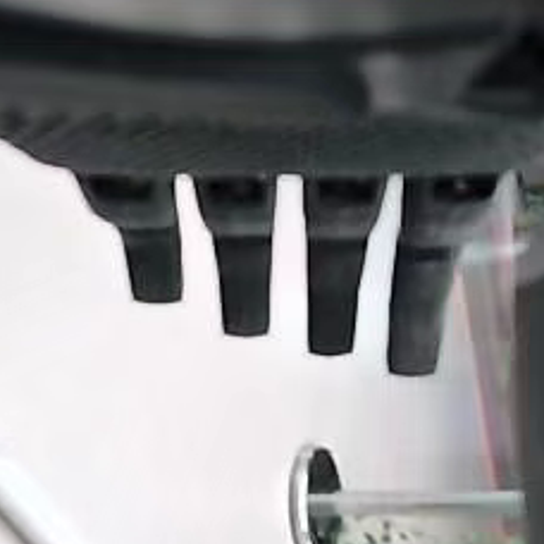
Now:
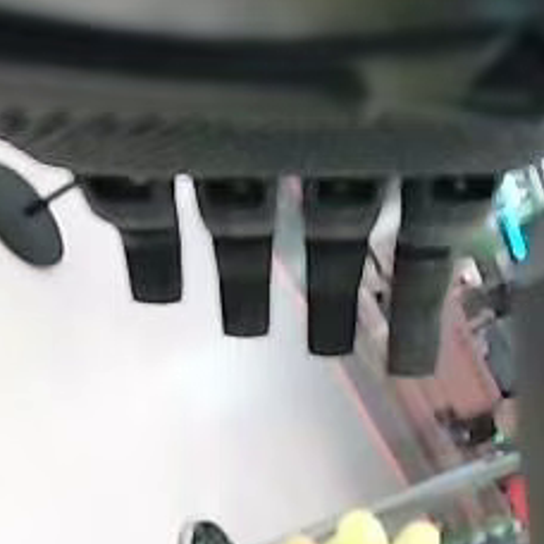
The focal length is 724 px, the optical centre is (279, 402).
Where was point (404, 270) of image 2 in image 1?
on the gripper
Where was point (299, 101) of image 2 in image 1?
on the gripper
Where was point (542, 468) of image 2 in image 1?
on the gripper
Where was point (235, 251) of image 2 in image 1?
on the gripper
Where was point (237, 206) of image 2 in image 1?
on the gripper
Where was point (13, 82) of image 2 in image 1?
on the gripper
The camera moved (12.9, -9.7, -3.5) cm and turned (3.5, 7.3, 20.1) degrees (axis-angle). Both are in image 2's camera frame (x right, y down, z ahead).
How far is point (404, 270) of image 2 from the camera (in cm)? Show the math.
In image 1: it moves with the camera, so can't triangulate
Depth ≈ 13.9 cm
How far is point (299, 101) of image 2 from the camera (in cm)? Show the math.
In image 1: it moves with the camera, so can't triangulate
Depth ≈ 5.8 cm
